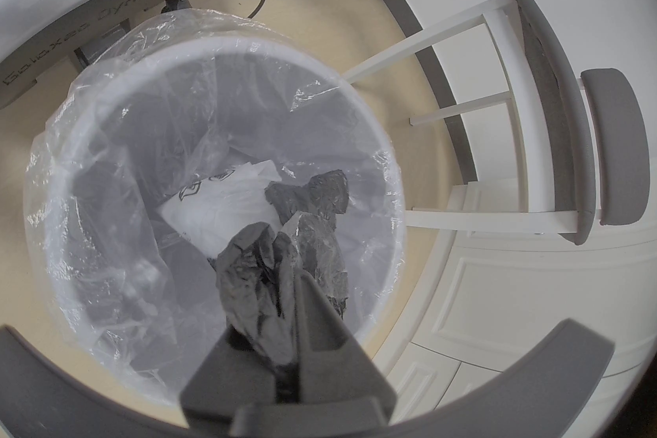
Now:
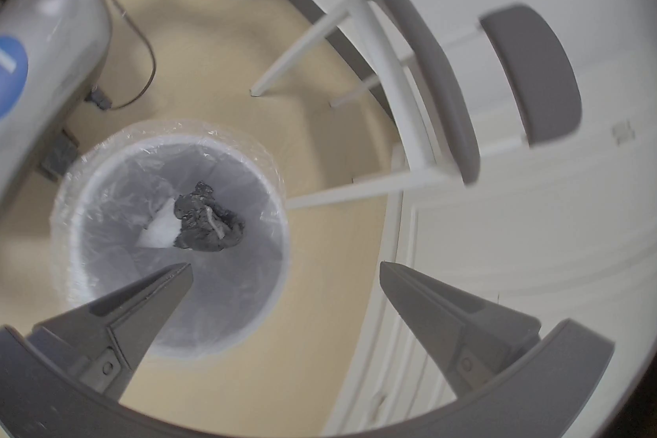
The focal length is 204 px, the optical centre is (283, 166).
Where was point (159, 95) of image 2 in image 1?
hidden
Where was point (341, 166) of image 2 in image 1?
[406, 190]
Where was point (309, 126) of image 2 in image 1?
[387, 136]
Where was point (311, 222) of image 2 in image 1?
hidden
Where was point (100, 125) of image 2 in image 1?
hidden
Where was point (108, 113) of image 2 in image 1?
hidden
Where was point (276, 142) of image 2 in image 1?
hidden
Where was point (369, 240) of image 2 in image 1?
[407, 279]
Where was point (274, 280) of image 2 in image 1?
[364, 313]
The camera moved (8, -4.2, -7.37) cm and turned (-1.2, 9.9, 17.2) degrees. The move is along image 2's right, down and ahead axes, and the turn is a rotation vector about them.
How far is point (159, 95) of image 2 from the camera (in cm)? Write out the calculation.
Same point in image 1: hidden, so can't triangulate
Estimated depth ~ 41.3 cm
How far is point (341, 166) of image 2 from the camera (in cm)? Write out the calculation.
Same point in image 1: (406, 190)
Lens distortion: too large to triangulate
Estimated depth ~ 74.1 cm
